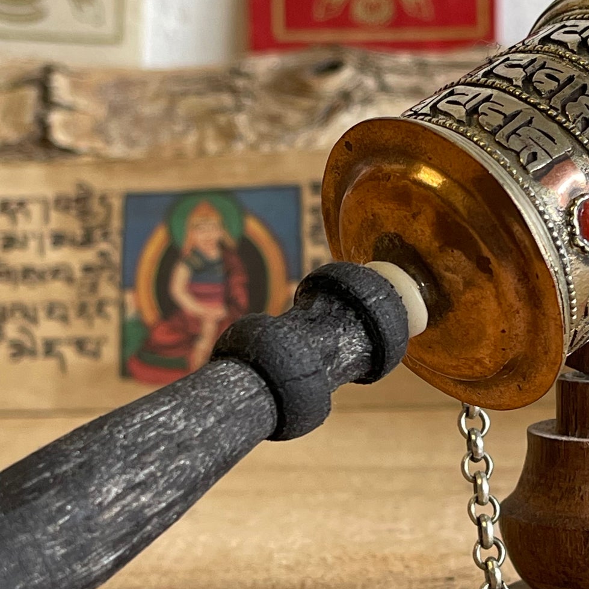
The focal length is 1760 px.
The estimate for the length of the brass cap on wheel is 5.8 cm.
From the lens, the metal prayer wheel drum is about 30.9 cm away.
